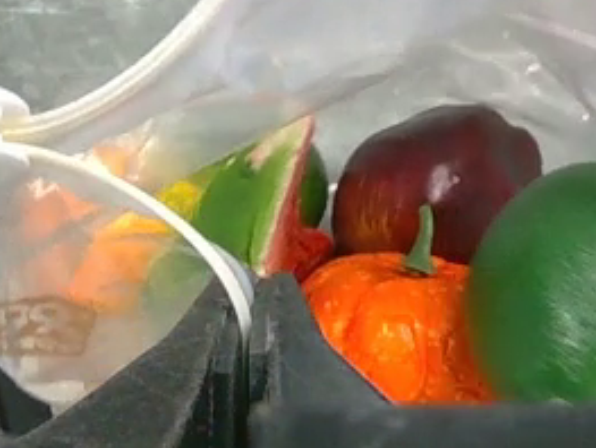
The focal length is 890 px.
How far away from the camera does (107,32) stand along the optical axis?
0.414 m

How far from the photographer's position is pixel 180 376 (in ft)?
0.308

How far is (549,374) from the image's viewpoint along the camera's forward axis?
19.7 cm

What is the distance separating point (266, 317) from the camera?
115mm

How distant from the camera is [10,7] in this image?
1.379 ft

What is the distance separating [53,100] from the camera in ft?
1.333

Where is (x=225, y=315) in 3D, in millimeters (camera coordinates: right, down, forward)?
(-9, 12, 117)

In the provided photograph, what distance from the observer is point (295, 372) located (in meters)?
0.096

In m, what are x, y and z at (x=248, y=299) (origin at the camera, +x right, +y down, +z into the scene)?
(-0.007, 0.011, 0.126)

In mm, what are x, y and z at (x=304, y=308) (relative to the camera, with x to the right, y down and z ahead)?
(1, 11, 120)

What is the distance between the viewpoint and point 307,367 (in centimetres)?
9.7

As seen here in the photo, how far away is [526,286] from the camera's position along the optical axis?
20.4 cm
